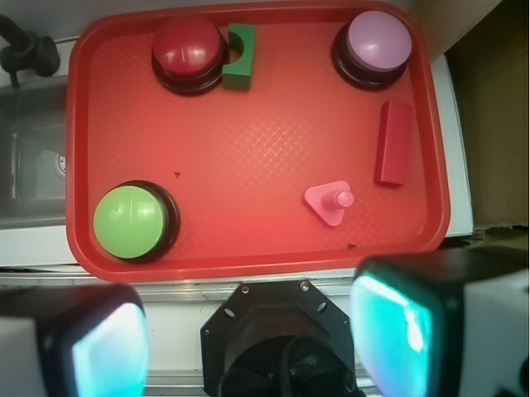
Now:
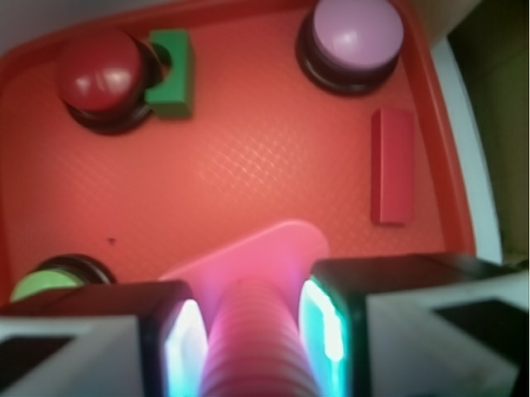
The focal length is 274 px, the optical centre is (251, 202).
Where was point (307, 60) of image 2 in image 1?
[339, 59]
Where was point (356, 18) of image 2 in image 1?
[378, 33]
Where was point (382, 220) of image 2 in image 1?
[382, 179]
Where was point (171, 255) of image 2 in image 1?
[222, 190]
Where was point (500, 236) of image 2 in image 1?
[472, 210]
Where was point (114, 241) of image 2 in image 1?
[179, 174]
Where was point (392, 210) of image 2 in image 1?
[391, 173]
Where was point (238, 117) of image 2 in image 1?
[283, 95]
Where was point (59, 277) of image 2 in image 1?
[141, 191]
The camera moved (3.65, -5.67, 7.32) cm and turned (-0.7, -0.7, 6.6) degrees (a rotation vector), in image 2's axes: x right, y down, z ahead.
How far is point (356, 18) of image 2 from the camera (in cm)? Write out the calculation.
Match in image 1: (378, 33)
Lens distortion: too large to triangulate
Depth: about 19.8 cm
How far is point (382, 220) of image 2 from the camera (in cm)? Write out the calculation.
Match in image 1: (382, 179)
Lens distortion: small
Without the rotation = (382, 179) rotated by (0.7, 0.7, -6.6) degrees = (383, 160)
Parallax in y = 160 - 220 = -60 px
Pixels from centre = 160 - 202 = -42 px
Depth = (focal length * move down - pixels from centre * move ahead) / parallax = (274 * (-5.67) - (-42) * 7.32) / (-60) = (-1553.58 - (-307.44)) / (-60) = -1246.14 / (-60) = 20.8 cm
